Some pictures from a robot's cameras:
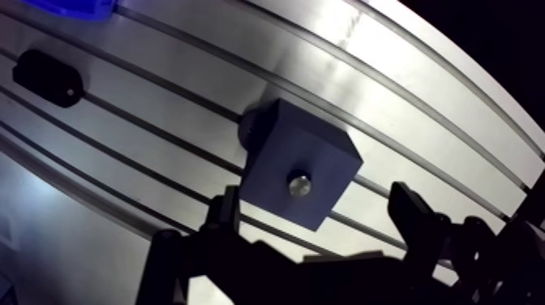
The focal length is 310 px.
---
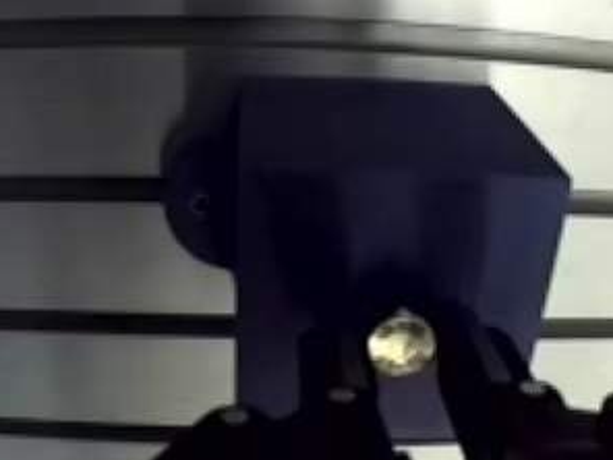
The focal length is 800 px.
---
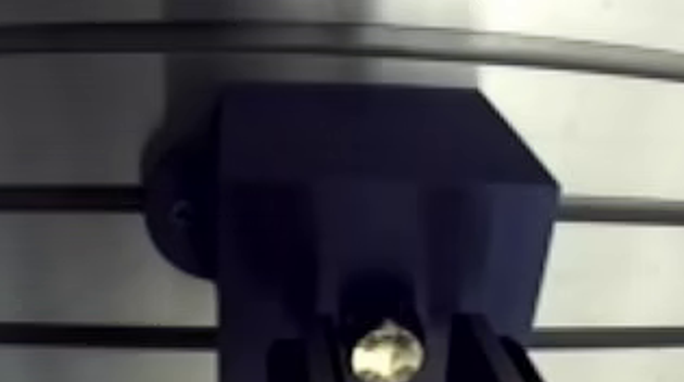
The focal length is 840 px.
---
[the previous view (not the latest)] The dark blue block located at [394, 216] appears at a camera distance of 17.5 cm.
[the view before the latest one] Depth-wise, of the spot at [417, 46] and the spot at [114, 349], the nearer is the spot at [417, 46].
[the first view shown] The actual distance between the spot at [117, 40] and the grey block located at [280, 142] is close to 19.4 cm.
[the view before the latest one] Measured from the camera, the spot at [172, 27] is 22.5 cm away.
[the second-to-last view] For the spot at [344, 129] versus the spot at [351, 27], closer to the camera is the spot at [344, 129].
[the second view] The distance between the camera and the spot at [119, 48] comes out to 22.1 cm.
